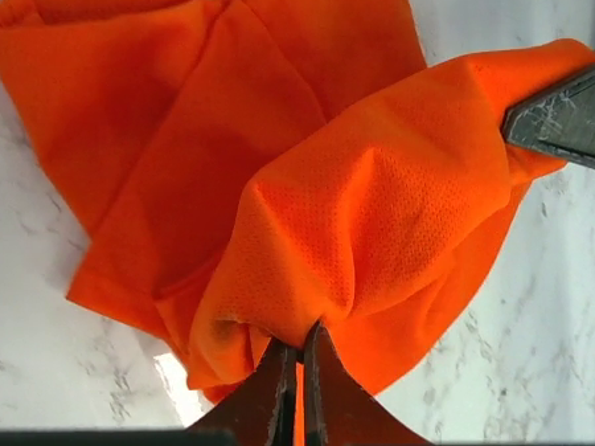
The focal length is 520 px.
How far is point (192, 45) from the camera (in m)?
0.20
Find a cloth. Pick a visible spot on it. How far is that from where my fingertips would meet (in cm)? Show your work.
Where the fingertips would meet: at (300, 341), depth ≈ 14.9 cm
Cloth: at (365, 221), depth ≈ 15.3 cm
Forward = object depth - fingertip depth = 15.3 - 14.9 = 0.4 cm
Right of the fingertips ≈ 1.9 cm
Down from the fingertips ≈ -3.5 cm
Distance = √(forward² + right² + down²) = √(0.4² + 1.9² + (-3.5)²) = 4.0 cm
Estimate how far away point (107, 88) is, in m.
0.19
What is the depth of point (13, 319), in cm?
19.1
